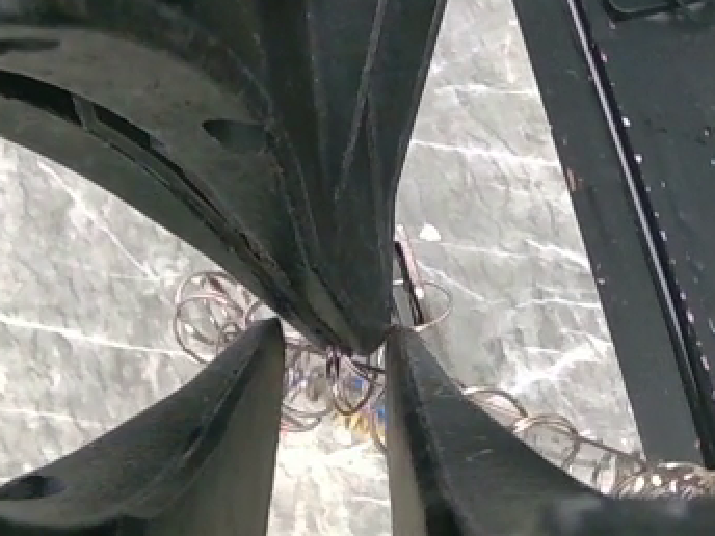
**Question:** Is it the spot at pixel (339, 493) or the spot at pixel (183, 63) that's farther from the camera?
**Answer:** the spot at pixel (339, 493)

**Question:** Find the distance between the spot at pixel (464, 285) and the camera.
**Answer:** 39.7cm

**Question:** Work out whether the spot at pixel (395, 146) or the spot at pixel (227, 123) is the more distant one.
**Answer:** the spot at pixel (395, 146)

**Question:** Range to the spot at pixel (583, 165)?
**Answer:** 41.1cm

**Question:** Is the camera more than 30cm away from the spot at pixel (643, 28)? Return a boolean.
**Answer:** true

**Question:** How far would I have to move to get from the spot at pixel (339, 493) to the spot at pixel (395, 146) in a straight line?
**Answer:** 26.2cm

